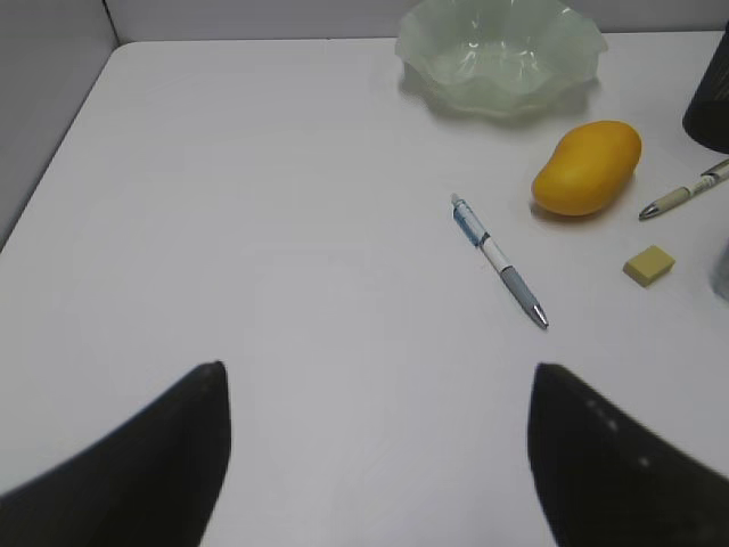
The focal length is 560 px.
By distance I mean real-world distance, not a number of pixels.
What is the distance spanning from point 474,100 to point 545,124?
3.02 inches

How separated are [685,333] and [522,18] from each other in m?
0.413

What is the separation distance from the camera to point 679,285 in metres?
0.436

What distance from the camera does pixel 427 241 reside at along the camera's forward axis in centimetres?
46.8

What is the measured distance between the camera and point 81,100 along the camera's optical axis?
61.6cm

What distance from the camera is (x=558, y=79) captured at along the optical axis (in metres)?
0.543

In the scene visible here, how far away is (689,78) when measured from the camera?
0.627 m

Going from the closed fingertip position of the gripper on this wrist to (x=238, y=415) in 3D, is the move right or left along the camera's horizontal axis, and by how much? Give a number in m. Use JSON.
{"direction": "left", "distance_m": 0.085}

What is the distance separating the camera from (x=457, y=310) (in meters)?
0.421

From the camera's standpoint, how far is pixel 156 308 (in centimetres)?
42.5

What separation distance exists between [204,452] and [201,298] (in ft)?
1.116

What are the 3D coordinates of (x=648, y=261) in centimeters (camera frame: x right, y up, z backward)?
(22.0, -0.6, -43.9)

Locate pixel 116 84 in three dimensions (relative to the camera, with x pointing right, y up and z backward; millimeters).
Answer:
(-277, 188, -629)

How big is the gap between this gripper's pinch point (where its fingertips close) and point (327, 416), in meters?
0.258

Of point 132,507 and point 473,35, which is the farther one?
point 473,35

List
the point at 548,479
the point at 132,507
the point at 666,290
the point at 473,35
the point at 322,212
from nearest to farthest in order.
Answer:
the point at 132,507 < the point at 548,479 < the point at 666,290 < the point at 322,212 < the point at 473,35

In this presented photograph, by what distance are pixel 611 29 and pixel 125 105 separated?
58.0cm

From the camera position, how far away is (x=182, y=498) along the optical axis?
9.5 centimetres

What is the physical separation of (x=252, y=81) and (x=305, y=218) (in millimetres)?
232

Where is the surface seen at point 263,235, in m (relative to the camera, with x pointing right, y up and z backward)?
(-0.086, 0.015, -0.475)

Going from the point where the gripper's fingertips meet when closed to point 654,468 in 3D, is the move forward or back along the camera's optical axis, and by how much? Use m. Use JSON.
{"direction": "back", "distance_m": 0.042}

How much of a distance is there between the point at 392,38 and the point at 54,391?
1.760 ft

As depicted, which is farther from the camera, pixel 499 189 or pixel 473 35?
pixel 473 35

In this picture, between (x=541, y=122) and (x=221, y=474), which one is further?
(x=541, y=122)

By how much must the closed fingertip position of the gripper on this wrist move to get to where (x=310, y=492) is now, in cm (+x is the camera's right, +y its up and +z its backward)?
(-3.5, -10.7, -21.6)

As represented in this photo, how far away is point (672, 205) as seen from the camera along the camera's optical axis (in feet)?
1.603

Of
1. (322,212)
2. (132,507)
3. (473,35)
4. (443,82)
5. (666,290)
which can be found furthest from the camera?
(473,35)
